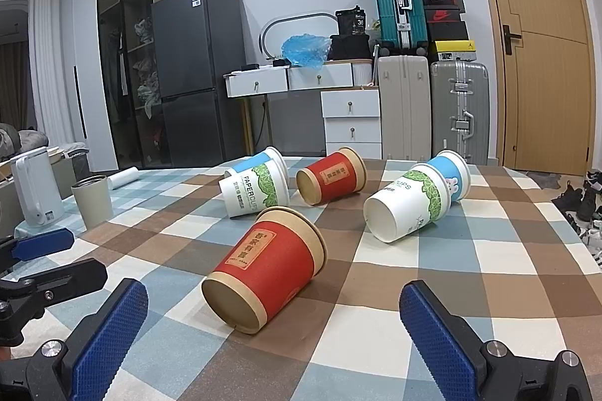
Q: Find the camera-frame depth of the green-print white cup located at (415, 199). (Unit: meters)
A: ~0.296 m.
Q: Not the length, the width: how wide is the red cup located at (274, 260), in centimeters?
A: ~5.8 cm.
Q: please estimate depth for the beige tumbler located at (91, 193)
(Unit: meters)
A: ~0.563 m.
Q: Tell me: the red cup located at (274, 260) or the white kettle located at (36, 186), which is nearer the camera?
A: The red cup.
